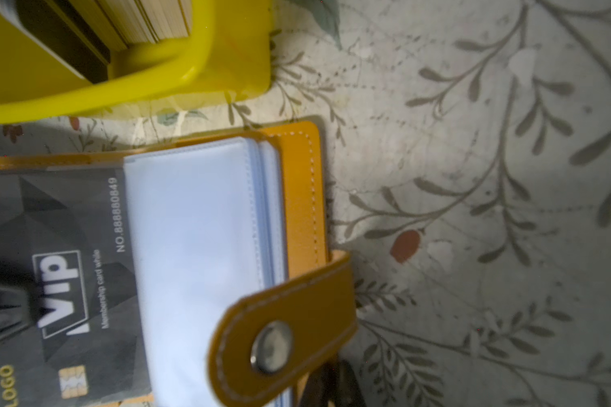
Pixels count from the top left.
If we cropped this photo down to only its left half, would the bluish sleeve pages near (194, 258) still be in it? Yes
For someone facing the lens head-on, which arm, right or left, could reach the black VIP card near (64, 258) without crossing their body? Right
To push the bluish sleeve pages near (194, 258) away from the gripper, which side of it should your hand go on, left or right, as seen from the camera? Right
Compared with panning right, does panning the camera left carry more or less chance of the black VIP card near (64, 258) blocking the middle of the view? More
